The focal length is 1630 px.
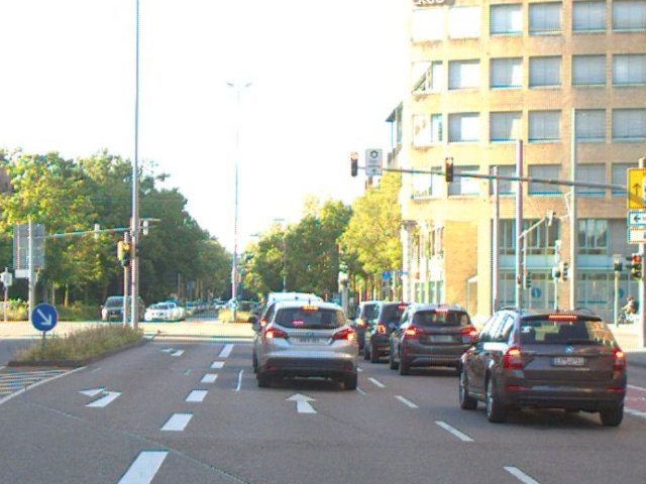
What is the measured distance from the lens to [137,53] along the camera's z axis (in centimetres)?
6215

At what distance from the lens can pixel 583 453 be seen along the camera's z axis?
16788mm

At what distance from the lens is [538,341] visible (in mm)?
20734

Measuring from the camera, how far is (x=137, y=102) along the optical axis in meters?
62.1

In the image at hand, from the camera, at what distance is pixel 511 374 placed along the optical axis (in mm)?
20994

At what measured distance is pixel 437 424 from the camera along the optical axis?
800 inches
